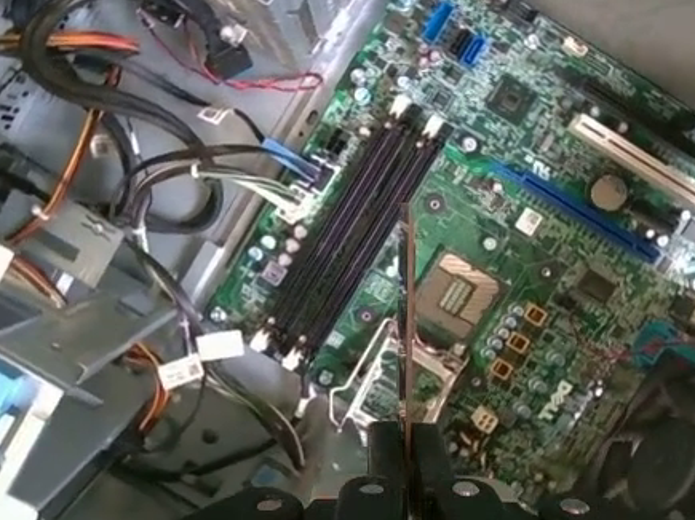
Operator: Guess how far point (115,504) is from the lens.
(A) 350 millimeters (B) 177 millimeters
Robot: A
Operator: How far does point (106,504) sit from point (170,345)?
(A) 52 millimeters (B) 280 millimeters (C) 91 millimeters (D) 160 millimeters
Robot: C
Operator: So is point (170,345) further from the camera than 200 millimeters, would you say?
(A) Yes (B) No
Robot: A
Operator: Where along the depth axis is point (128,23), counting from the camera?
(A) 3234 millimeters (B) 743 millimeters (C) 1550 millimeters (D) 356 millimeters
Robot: D
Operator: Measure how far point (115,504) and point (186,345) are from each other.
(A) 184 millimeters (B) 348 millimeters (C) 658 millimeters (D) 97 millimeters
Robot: D
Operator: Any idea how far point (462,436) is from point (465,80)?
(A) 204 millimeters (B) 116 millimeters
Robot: A
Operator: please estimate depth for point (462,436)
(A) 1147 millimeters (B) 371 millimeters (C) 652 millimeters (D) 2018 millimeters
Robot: B
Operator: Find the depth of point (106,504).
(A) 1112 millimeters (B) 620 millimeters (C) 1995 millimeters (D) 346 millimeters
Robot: D
